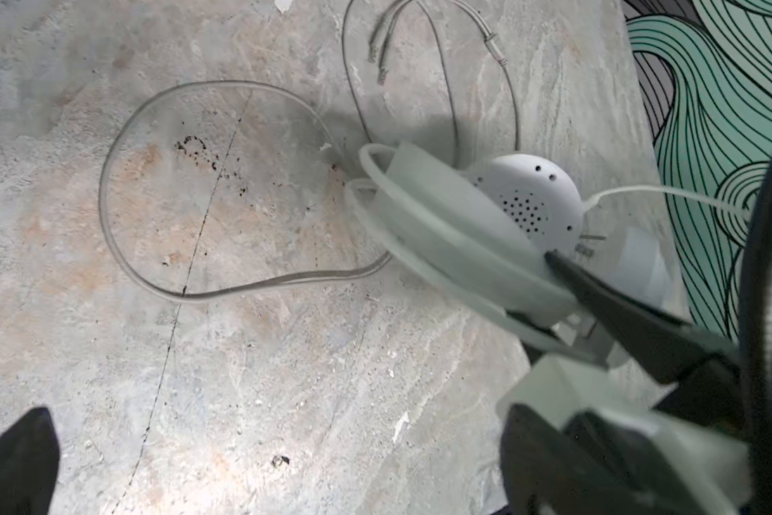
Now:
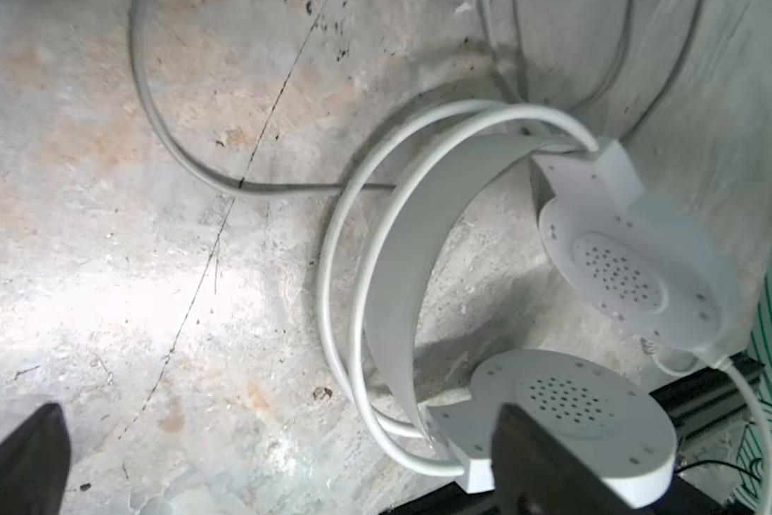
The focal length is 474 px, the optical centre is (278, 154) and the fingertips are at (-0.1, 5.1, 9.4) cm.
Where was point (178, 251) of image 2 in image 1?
[144, 347]
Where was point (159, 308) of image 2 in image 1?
[134, 394]
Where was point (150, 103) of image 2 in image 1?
[113, 244]
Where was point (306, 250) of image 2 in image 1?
[243, 336]
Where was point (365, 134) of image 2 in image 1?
[272, 242]
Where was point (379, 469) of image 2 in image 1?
out of view
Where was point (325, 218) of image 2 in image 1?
[253, 308]
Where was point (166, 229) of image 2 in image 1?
[134, 331]
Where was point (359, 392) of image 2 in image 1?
[313, 458]
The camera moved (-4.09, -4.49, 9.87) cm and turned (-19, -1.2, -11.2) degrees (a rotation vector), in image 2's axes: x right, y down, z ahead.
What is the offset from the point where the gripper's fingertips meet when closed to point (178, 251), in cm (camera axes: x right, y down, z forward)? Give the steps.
Match in image 1: (144, 347)
Lens distortion: small, but non-square pixels can throw off triangulation
Depth ≈ 20.0 cm
Right of the camera ≈ -4.2 cm
Down from the camera ≈ 3.8 cm
From the fingertips = (right, down, depth) - fingertips = (-4.2, 3.8, 20.0) - (-0.1, 5.1, 9.4) = (-4.1, -1.3, 10.6) cm
Between the fingers? no
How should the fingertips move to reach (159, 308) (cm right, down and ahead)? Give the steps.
Match in image 1: (134, 394)
Lens distortion: small, but non-square pixels can throw off triangulation
Depth ≈ 20.1 cm
Right of the camera ≈ -5.0 cm
Down from the camera ≈ 6.1 cm
From the fingertips = (right, down, depth) - fingertips = (-5.0, 6.1, 20.1) - (-0.1, 5.1, 9.4) = (-4.9, 1.0, 10.7) cm
Between the fingers? no
